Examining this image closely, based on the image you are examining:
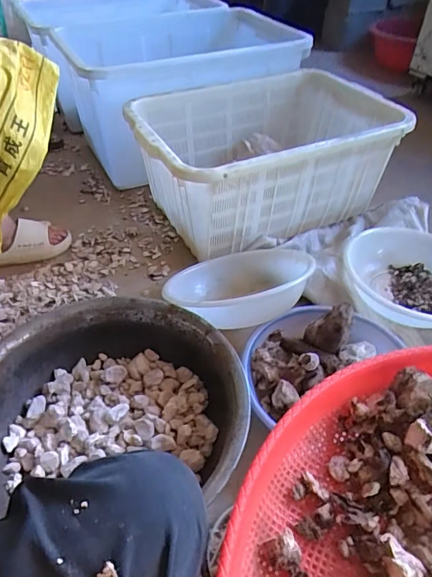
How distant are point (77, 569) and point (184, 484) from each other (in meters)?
0.08

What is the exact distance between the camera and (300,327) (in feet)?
2.82

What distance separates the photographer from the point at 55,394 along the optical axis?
0.80 meters

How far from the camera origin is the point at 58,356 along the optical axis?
2.678 feet

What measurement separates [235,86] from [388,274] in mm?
668

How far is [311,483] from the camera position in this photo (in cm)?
40.4

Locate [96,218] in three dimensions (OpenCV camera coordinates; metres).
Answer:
(-0.345, -0.201, 1.250)

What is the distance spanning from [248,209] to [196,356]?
0.38m

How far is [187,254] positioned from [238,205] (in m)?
0.21

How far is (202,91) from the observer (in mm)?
1179

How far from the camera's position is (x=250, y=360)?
801 millimetres

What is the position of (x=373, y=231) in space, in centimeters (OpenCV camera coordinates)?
(38.6, -13.9, 106.3)

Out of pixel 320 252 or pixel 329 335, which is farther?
pixel 320 252

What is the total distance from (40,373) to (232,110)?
889mm

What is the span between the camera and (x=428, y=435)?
0.39 metres

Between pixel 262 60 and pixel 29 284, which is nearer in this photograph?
pixel 29 284

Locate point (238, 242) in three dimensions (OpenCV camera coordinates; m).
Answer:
(0.056, -0.112, 1.061)

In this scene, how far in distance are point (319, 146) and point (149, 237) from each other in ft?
1.60

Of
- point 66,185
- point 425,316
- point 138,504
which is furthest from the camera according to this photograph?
point 66,185

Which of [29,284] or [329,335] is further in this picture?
[29,284]

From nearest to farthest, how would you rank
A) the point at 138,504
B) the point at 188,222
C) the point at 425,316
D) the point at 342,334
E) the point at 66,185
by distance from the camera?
the point at 138,504
the point at 342,334
the point at 425,316
the point at 188,222
the point at 66,185

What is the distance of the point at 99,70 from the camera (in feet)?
3.46

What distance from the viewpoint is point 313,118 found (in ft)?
4.53
